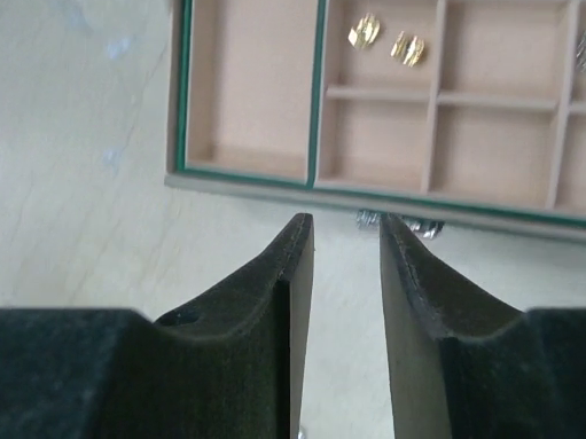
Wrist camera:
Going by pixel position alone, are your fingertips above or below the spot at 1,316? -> Above.
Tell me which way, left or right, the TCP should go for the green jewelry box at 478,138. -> Right.
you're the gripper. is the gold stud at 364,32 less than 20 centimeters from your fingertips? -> Yes.
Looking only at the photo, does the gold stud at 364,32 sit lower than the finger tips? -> No.
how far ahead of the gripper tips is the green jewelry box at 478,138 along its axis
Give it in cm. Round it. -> 6 centimeters.
